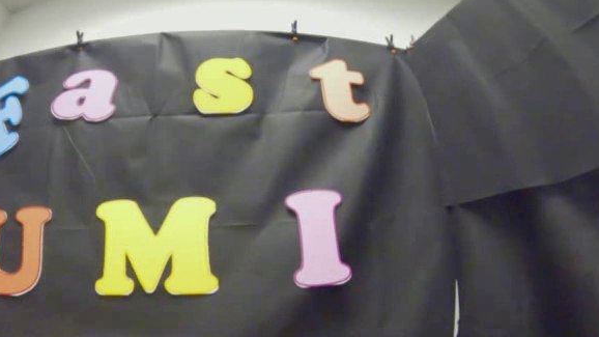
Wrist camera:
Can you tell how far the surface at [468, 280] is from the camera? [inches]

34.2 inches

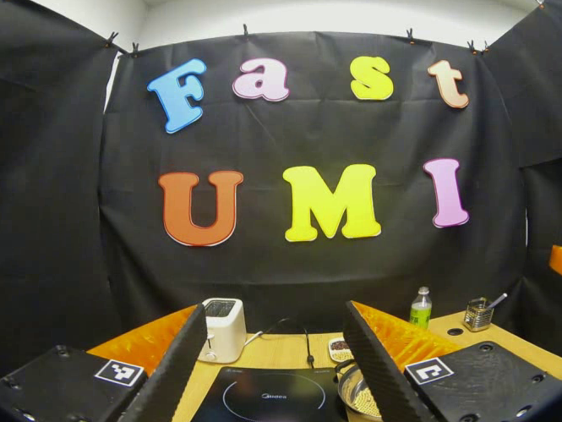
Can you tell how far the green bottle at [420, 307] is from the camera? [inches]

23.6 inches

